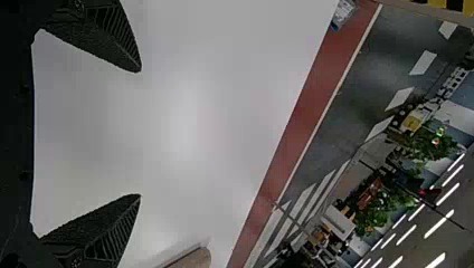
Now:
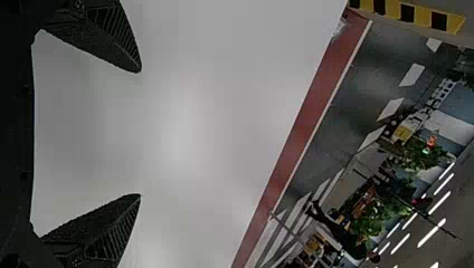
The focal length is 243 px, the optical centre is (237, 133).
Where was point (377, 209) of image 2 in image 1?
[383, 200]
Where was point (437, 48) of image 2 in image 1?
[450, 35]
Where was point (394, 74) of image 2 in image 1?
[404, 62]
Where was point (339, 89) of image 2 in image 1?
[346, 78]
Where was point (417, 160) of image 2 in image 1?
[426, 151]
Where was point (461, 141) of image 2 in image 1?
[472, 131]
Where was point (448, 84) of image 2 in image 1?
[461, 73]
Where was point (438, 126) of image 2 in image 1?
[449, 117]
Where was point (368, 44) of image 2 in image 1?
[377, 29]
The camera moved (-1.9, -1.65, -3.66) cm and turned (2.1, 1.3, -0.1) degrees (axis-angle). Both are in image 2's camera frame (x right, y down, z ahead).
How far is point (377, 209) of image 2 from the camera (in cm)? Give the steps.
In image 1: (383, 200)
Lens distortion: small
With the camera's turn undone = (383, 200) rotated by (-2.1, -1.3, 0.1) degrees = (377, 209)
Shift in x = 377 − 377 = 0 px, too small to triangulate
Estimated depth ≈ 992.8 cm
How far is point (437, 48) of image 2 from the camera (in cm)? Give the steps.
In image 1: (450, 35)
Lens distortion: small
With the camera's turn undone = (450, 35) rotated by (-2.1, -1.3, 0.1) degrees = (438, 47)
Shift in x = 438 − 437 = 1 px, too small to triangulate
Estimated depth ≈ 613.9 cm
